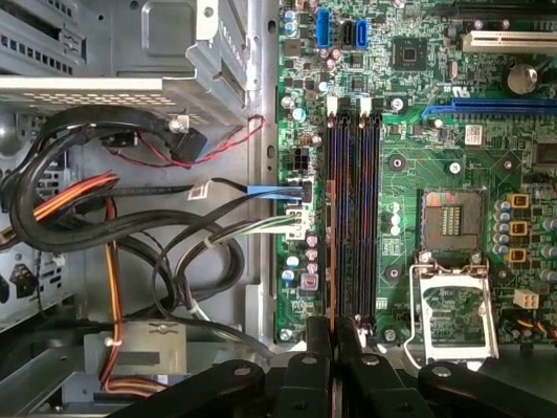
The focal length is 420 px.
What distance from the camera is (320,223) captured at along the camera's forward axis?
276 millimetres

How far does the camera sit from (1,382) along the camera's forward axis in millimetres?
219

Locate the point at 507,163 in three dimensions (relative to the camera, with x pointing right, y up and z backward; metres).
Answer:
(0.155, 0.030, -0.270)

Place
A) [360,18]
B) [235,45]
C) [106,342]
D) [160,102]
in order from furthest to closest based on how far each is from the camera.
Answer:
[360,18], [106,342], [235,45], [160,102]

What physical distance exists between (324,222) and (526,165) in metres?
0.143

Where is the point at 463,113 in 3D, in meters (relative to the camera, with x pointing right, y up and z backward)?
(0.123, 0.064, -0.268)

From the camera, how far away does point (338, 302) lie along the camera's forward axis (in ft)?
0.911

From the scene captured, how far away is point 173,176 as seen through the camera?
0.961ft

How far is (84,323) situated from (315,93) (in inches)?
7.97

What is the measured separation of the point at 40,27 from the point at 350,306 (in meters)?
0.254

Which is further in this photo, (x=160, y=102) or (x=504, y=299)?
(x=504, y=299)

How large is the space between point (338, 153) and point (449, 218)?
0.088m

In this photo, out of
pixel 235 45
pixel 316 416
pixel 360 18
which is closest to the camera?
pixel 316 416

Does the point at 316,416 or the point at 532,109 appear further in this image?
the point at 532,109

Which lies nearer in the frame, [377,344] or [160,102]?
[160,102]

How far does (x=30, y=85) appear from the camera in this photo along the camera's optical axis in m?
0.147

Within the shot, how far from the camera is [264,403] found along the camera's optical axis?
0.103m

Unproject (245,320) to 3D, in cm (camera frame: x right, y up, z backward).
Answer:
(-2.3, -7.9, -29.8)

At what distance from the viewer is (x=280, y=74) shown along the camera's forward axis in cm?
27.3

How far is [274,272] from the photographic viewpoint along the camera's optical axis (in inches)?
11.20

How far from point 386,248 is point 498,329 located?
0.098 m

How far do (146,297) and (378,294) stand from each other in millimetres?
165

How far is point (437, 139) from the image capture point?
27.1 cm
